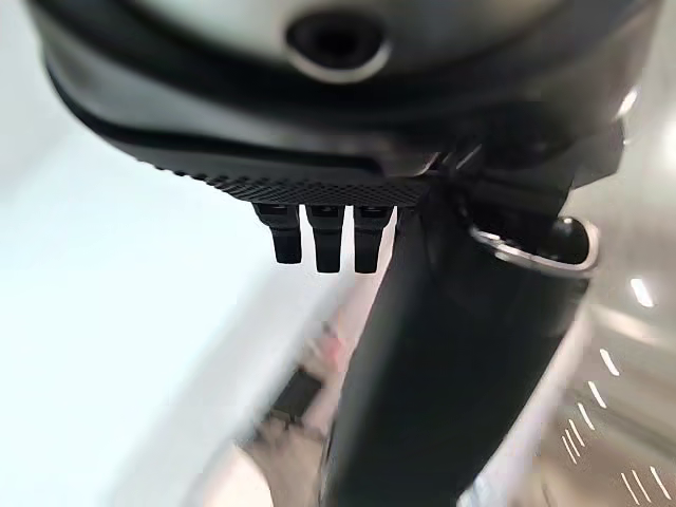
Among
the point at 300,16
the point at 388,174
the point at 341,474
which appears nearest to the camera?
the point at 300,16

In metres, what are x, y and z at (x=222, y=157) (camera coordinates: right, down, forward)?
(-0.023, -0.019, 0.056)

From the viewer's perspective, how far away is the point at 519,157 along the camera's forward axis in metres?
0.053

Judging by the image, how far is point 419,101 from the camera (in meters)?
0.046

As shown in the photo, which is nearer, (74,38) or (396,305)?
(74,38)

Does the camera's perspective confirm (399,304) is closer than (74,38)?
No

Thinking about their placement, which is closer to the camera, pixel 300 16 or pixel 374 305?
pixel 300 16

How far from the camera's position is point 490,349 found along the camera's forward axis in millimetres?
59

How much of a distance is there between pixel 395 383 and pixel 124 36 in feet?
0.234

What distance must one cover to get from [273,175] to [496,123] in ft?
0.131

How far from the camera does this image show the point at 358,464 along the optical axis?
8.4cm

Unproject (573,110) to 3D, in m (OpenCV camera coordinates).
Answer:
(0.033, -0.024, 0.048)

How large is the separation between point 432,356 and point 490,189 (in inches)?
1.29

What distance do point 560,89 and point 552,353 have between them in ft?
0.147

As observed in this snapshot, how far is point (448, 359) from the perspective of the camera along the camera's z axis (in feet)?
0.203

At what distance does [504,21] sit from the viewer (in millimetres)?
38

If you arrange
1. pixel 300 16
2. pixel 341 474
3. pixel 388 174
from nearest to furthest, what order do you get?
pixel 300 16 → pixel 388 174 → pixel 341 474

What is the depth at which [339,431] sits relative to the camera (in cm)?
8.6

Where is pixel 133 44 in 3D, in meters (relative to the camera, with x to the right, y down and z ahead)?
(-0.027, -0.028, 0.039)

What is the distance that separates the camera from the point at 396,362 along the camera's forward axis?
0.217ft

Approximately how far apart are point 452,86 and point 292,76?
22 millimetres

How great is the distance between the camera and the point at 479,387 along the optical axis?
0.210ft

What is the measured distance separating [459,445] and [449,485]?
0.056 ft
